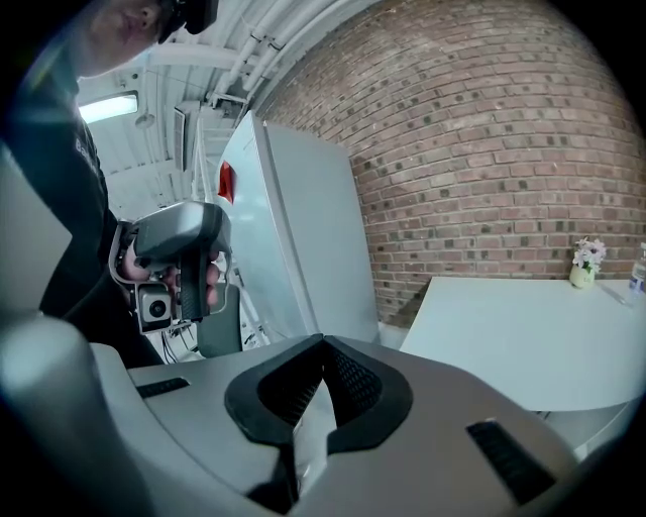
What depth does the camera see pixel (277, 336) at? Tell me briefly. Maybe 28.3 inches.
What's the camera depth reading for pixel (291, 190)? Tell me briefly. Around 18.2 inches.
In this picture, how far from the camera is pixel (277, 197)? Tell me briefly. Somewhere near 16.5 inches.
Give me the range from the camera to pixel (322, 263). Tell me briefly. About 22.1 inches.
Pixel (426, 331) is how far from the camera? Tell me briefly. Roughly 15.1 inches.
